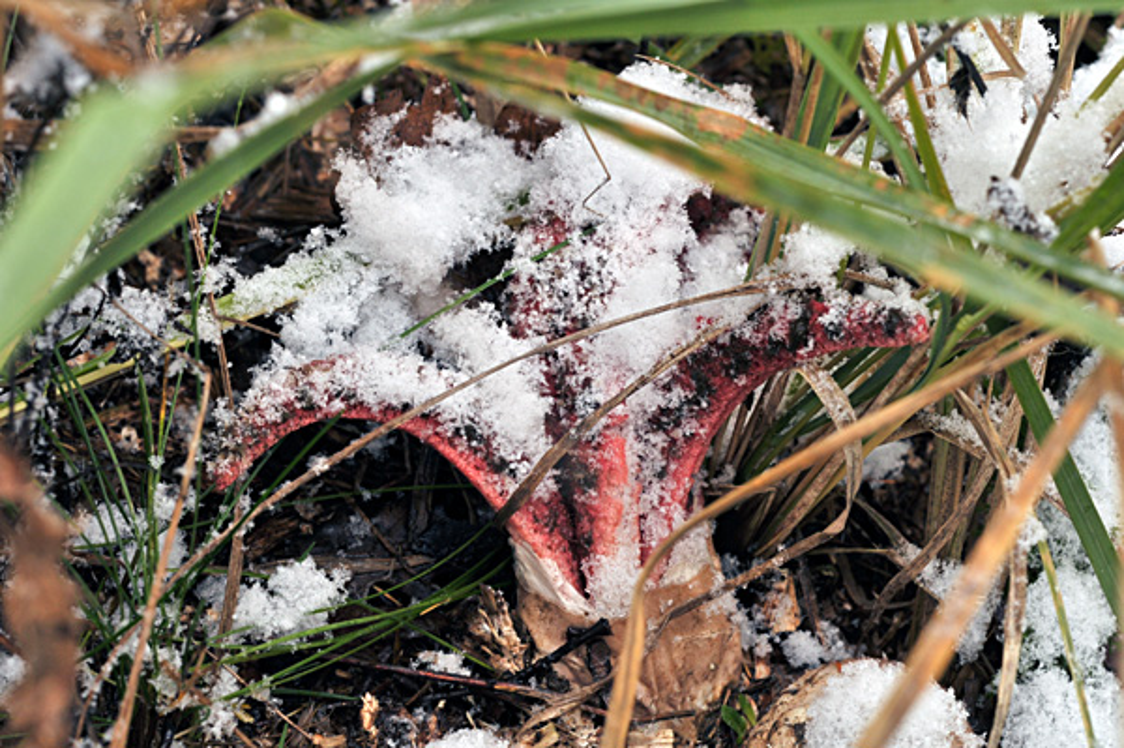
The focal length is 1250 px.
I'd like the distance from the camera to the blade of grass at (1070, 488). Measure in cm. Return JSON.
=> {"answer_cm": 18.1}
